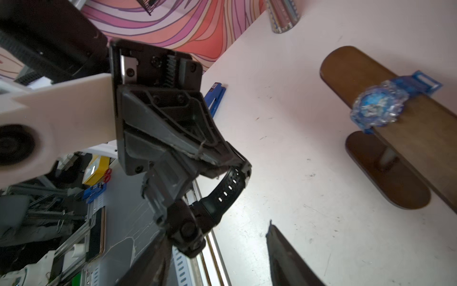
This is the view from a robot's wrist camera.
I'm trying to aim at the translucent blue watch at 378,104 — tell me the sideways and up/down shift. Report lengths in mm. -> In the wrist camera view, aligning the jaws with the translucent blue watch takes a move of 159 millimeters right and 48 millimeters up.
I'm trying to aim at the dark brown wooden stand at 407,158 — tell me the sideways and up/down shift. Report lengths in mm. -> In the wrist camera view, aligning the jaws with the dark brown wooden stand at 407,158 takes a move of 173 millimeters right and 9 millimeters up.
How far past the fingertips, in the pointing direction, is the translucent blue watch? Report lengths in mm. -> Looking down the gripper's axis, the fingertips are behind the translucent blue watch by 99 millimeters.
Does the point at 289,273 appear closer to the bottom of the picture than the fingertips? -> Yes.
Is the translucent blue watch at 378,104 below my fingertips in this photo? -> No.
